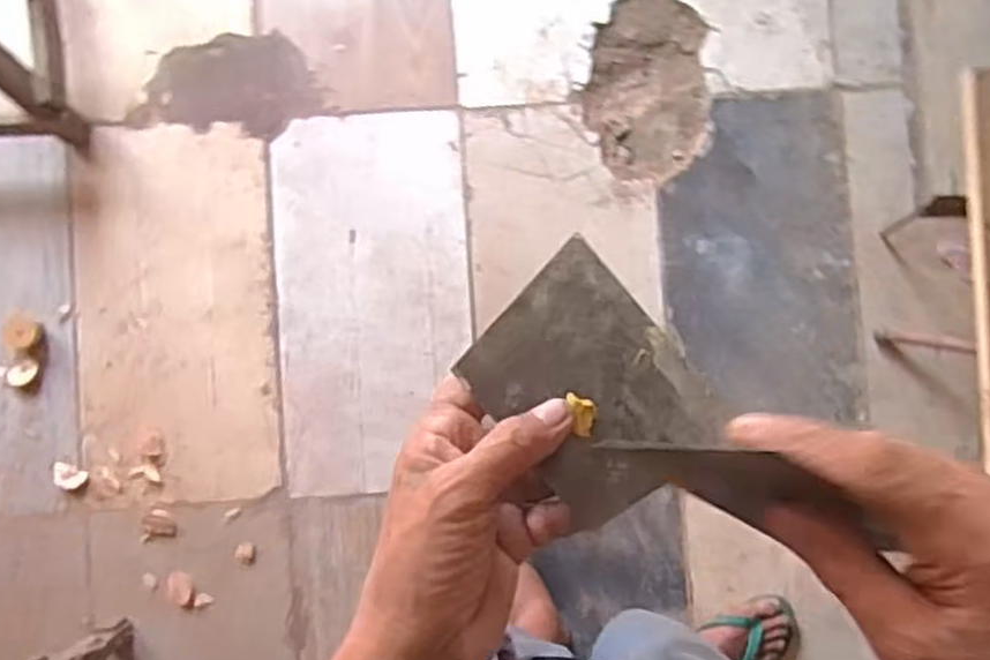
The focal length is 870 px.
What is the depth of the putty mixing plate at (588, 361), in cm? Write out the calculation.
Edge pixels: (513, 299), (663, 486)
True size ≈ 11.5 cm
Size in pixels = √((663 − 513)² + (486 − 299)²) = 240 px
Depth = focal length × true size ÷ size in pixels = 870 × 11.5 ÷ 240 = 41.7 cm
